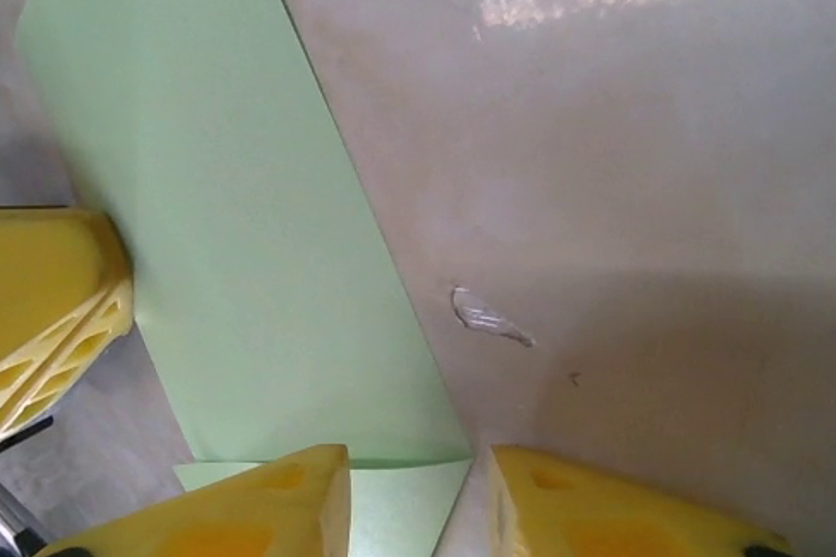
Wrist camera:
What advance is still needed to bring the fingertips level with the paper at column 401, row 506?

0.6 inches

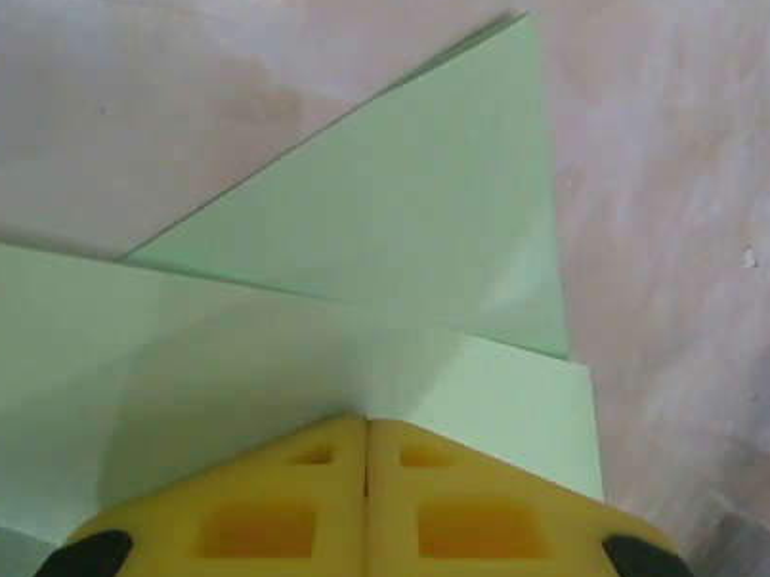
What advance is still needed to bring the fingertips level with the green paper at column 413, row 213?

0.4 inches

